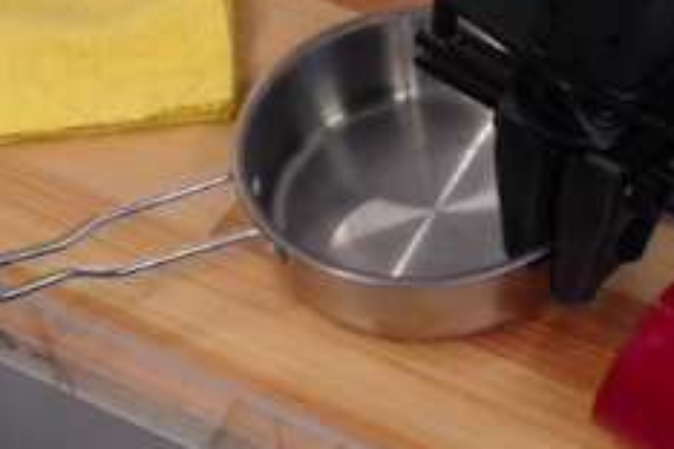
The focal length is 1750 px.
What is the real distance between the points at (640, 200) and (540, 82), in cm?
3.5
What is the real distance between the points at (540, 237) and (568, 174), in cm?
1.7
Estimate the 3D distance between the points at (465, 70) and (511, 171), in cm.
2.7
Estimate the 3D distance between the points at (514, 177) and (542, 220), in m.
0.02
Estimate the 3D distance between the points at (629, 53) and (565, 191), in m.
0.06
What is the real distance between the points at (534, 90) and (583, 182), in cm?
2.5
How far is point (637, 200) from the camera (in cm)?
38.9
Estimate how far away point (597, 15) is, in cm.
36.7
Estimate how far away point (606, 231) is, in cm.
39.4
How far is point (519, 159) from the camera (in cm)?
40.1
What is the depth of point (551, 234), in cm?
42.5
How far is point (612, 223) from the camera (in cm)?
39.1
